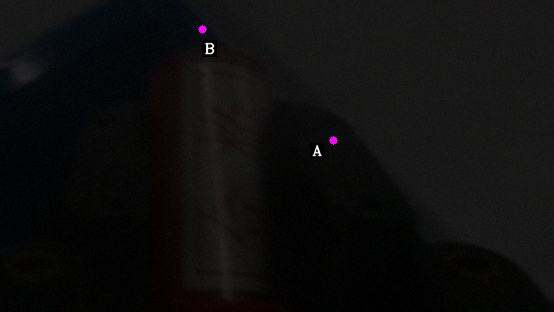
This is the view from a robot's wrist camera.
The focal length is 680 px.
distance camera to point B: 16 cm
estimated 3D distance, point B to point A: 8 cm
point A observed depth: 9 cm
